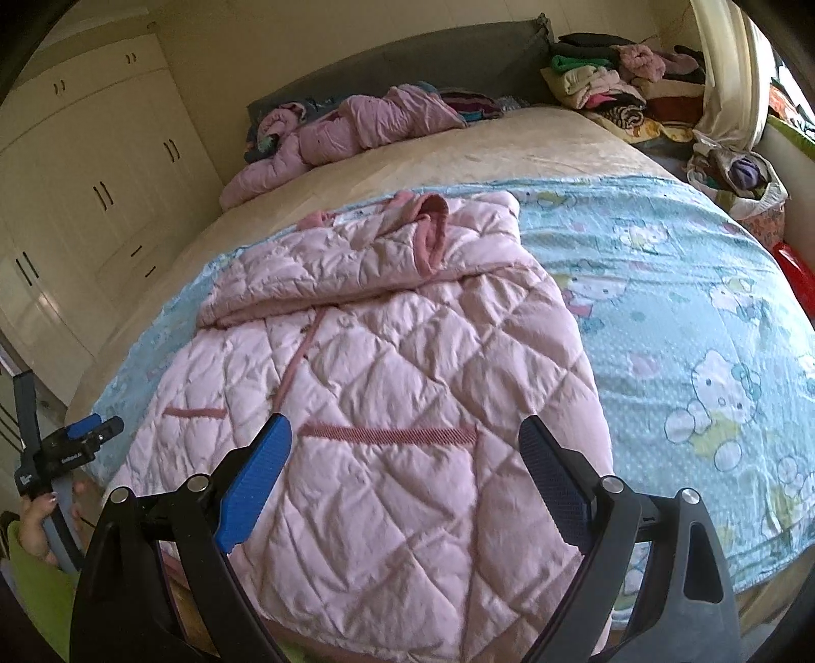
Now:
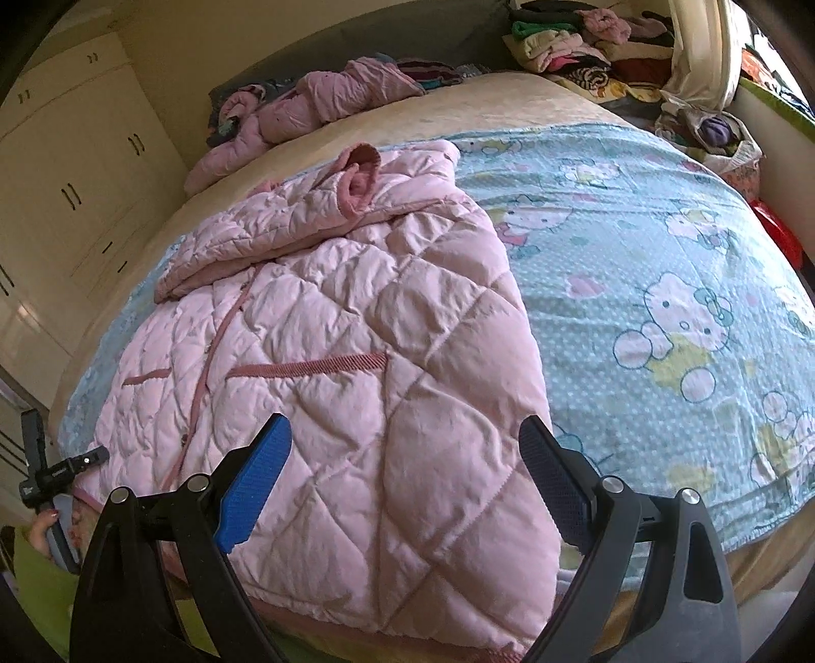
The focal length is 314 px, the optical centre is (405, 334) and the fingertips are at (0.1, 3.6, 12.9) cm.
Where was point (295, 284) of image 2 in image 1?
[370, 341]
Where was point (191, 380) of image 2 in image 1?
[254, 428]
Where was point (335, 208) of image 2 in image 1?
[412, 266]
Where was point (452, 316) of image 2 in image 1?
[539, 399]
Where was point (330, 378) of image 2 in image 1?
[422, 450]
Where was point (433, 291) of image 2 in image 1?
[521, 371]
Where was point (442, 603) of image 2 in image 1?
[525, 643]
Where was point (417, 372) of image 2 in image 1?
[508, 450]
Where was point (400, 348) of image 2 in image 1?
[490, 425]
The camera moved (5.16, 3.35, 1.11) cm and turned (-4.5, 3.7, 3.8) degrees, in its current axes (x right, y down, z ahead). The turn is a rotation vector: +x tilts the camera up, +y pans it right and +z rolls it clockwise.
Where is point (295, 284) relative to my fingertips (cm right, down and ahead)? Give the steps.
Match in image 1: (370, 341)
Lens distortion: too large to triangulate
Depth ~ 28.2 cm
Right of the camera ~ -10.4 cm
Down from the camera ~ -4.8 cm
Offset = (right, down, depth) - fingertips = (-10.4, -4.8, 28.2) - (0.1, 3.6, 12.9) = (-10.5, -8.4, 15.3) cm
Would closing now pinch that exact spot? no
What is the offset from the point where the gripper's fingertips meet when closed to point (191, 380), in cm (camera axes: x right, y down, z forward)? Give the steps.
Match in image 1: (254, 428)
Lens distortion: too large to triangulate
Depth ~ 24.3 cm
Right of the camera ~ -20.2 cm
Down from the camera ~ 4.3 cm
Offset = (right, down, depth) - fingertips = (-20.2, 4.3, 24.3) - (0.1, 3.6, 12.9) = (-20.3, 0.7, 11.4) cm
Would closing now pinch that exact spot? no
